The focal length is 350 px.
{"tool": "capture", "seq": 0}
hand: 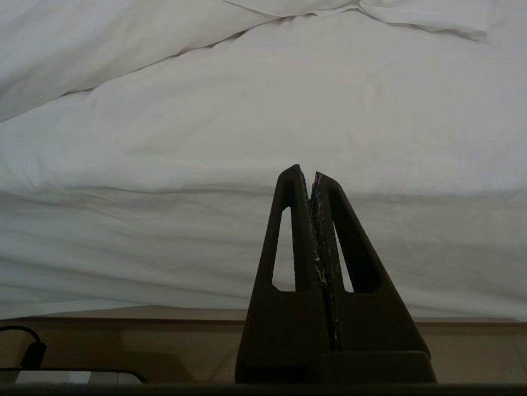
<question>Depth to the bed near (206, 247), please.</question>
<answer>0.368 m</answer>
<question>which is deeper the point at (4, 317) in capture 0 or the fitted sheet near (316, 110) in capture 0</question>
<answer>The point at (4, 317) in capture 0</answer>
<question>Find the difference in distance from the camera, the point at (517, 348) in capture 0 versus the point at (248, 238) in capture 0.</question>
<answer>0.322 m</answer>
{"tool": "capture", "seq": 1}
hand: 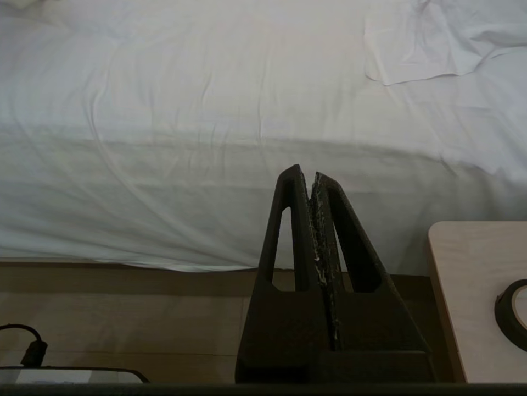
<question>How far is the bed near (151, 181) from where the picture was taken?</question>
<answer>0.397 m</answer>
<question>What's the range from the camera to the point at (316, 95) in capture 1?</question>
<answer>0.364 m</answer>
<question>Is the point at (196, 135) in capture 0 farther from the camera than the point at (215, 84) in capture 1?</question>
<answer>No</answer>
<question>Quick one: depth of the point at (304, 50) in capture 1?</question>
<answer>0.399 m</answer>
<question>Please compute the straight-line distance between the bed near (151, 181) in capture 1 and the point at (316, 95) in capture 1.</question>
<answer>0.199 m</answer>
